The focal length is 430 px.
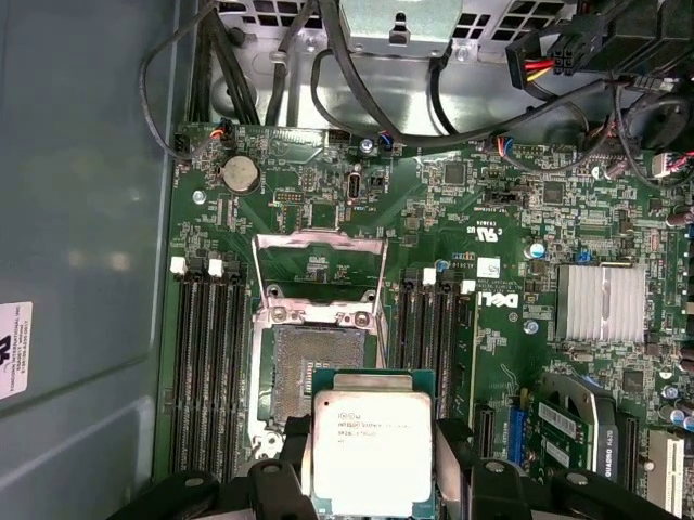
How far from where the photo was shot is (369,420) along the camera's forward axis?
0.489ft

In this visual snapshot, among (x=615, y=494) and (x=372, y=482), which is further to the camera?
(x=372, y=482)

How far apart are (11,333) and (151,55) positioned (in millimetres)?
146

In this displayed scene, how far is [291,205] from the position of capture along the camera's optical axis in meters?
0.25

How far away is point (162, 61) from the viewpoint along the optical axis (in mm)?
228

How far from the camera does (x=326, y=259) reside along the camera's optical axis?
0.809ft

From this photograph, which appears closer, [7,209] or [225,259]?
[7,209]

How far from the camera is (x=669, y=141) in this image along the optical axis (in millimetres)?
248

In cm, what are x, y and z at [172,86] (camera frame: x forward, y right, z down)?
(24.2, -9.9, -10.2)

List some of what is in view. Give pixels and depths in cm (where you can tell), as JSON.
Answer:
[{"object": "socket", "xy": [316, 363]}, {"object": "motherboard", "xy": [488, 207], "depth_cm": 24.8}, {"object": "cpu", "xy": [371, 449], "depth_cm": 14.7}]

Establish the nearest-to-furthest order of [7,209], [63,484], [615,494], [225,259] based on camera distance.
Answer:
[615,494]
[7,209]
[63,484]
[225,259]

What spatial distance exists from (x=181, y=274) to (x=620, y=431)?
0.26m

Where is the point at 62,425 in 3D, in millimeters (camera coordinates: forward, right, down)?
(165, -111, 62)

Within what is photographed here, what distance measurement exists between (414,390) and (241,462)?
0.14 metres

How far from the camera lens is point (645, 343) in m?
0.24

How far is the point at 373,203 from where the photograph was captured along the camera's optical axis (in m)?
0.25

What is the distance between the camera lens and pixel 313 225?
247 mm

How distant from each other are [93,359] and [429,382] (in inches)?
5.61
